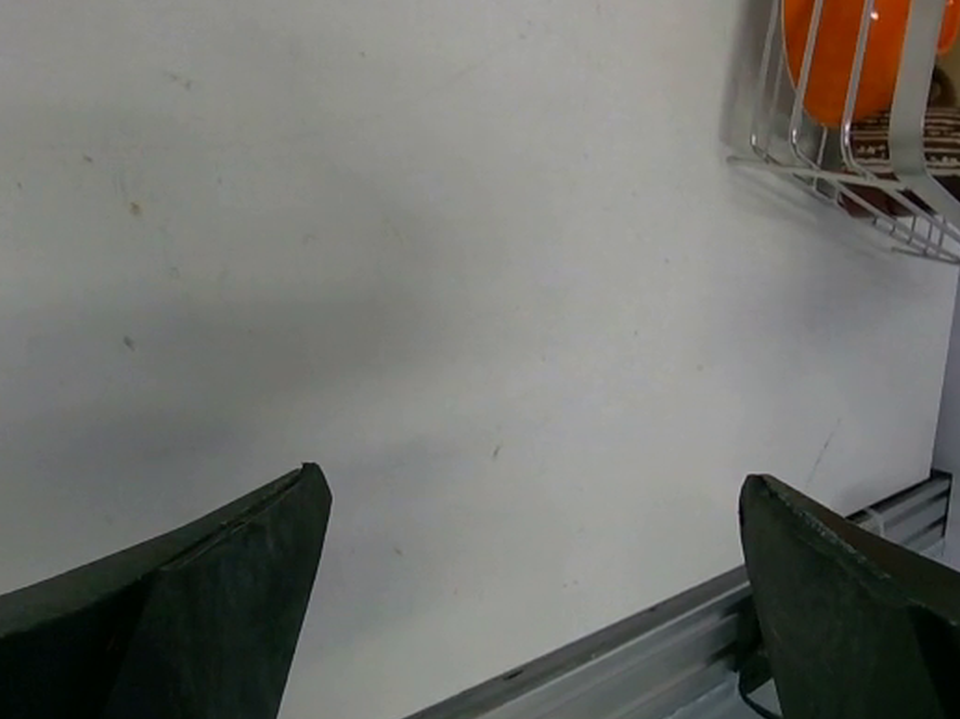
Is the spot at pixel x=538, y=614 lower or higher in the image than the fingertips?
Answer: The spot at pixel x=538, y=614 is lower in the image.
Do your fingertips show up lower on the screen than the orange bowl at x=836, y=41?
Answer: Yes.
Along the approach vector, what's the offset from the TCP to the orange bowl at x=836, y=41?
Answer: Estimated 27.9 centimetres.
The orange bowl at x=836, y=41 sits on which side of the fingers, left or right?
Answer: I'd say right.
